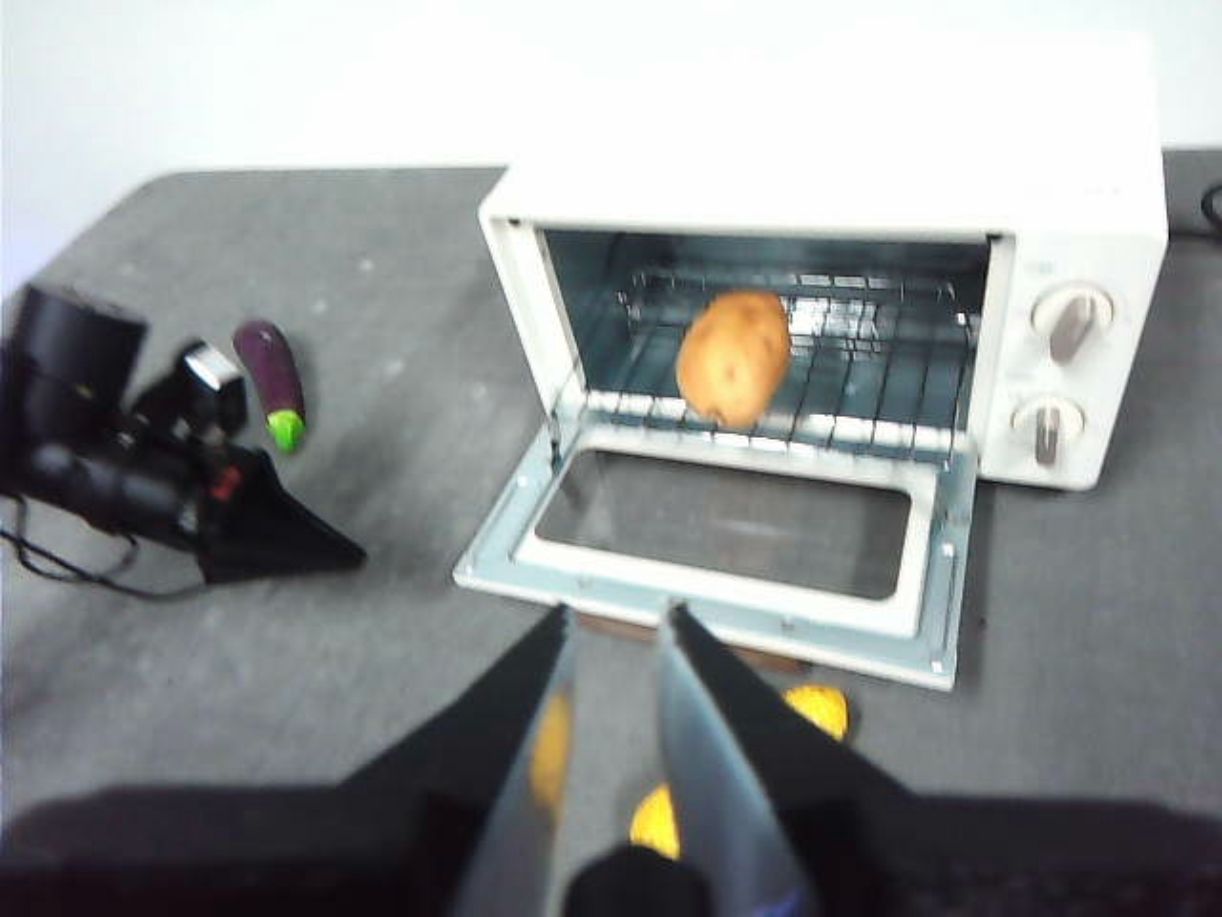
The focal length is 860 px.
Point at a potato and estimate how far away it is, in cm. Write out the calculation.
Pixel: (732, 363)
Edge pixels: (704, 414), (766, 291)
Size in pixels = √((766 − 704)² + (414 − 291)²) = 138 px
Actual size ≈ 8.6 cm
Distance = focal length × actual size ÷ size in pixels = 860 × 8.6 ÷ 138 = 53.6 cm
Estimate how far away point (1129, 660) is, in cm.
46.5
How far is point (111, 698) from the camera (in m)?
0.56
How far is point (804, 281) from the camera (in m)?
0.65
